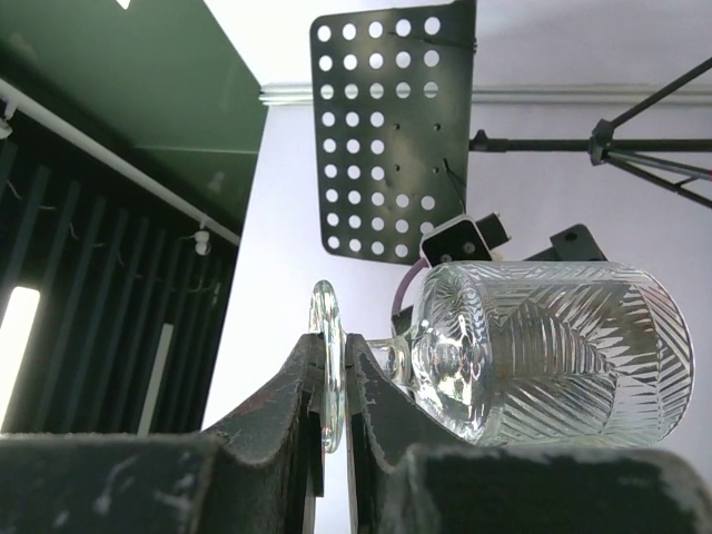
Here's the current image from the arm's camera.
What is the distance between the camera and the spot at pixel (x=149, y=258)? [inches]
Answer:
96.9
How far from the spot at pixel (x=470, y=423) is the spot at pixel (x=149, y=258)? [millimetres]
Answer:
2563
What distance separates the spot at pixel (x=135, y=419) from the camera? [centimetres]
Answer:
241.0
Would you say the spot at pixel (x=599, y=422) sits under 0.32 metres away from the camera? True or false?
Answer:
True.
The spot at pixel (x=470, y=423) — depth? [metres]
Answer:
0.151
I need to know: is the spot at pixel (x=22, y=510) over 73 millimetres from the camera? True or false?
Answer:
False.
